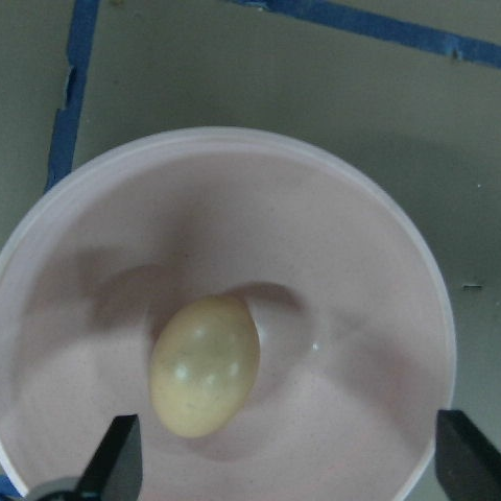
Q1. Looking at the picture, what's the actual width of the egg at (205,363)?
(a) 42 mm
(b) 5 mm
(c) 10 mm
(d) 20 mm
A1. (a)

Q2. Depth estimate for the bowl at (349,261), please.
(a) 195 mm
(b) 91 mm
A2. (a)

